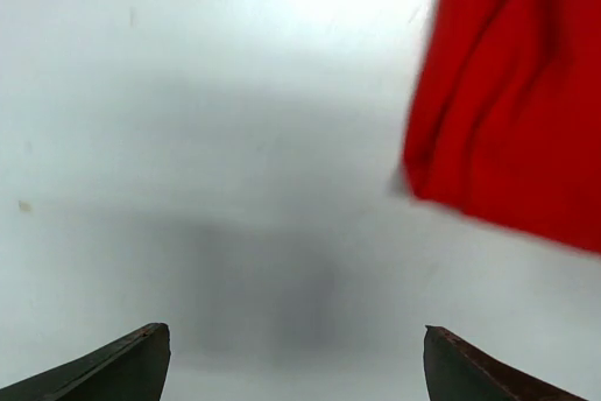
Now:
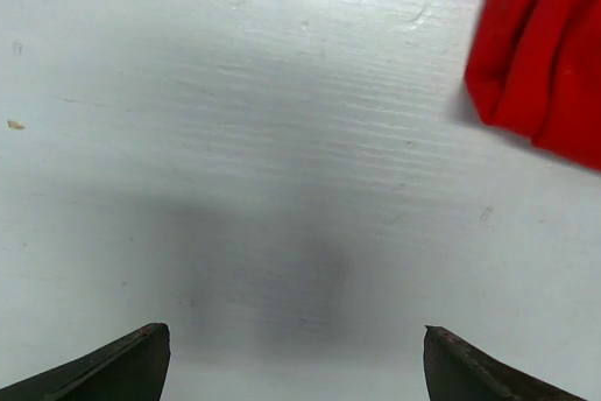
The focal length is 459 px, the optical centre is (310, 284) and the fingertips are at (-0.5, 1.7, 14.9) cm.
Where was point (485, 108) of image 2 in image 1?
[416, 184]
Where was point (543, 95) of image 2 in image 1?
[462, 174]
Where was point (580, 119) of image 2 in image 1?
[497, 192]
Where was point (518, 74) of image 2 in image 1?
[439, 158]
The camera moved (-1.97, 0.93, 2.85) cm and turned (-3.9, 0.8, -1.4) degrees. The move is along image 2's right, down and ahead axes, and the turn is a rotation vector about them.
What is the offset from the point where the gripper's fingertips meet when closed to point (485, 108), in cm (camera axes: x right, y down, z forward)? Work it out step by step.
Match in image 1: (416, 184)
Lens distortion: small
Without the rotation = (416, 184) rotated by (3.9, -0.8, 1.4) degrees = (414, 154)
Shift in x = 414 - 485 = -71 px
Pixels from centre = 414 - 310 = 104 px
Depth = (focal length × move right - pixels from centre × move ahead) / shift = (459 × (-1.97) - 104 × 2.85) / (-71) = (-904.23 - 296.4) / (-71) = -1200.63 / (-71) = 16.9 cm
Right of the camera = (x - centre x) × depth / focal length = (485 - 310) × 16.9 / 459 = 6.4 cm
Down from the camera = (y - centre y) × depth / focal length = (108 - 284) × 16.9 / 459 = -6.5 cm
From the fingertips = (right, down, depth) - fingertips = (6.4, -6.5, 16.9) - (-0.5, 1.7, 14.9) = (6.9, -8.2, 2.0) cm
Would the fingertips close on that exact spot? no
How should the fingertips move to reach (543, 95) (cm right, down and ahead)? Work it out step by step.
Match in image 1: (462, 174)
Lens distortion: small
Without the rotation = (462, 174) rotated by (3.9, -0.8, 1.4) degrees = (461, 145)
Shift in x = 461 - 543 = -82 px
Pixels from centre = 461 - 310 = 151 px
Depth = (focal length × move right - pixels from centre × move ahead) / shift = (459 × (-1.97) - 151 × 2.85) / (-82) = (-904.23 - 430.35) / (-82) = -1334.58 / (-82) = 16.3 cm
Right of the camera ≈ 8.4 cm
Down from the camera ≈ -6.8 cm
From the fingertips = (right, down, depth) - fingertips = (8.4, -6.8, 16.3) - (-0.5, 1.7, 14.9) = (8.9, -8.5, 1.4) cm
Would the fingertips close on that exact spot? no
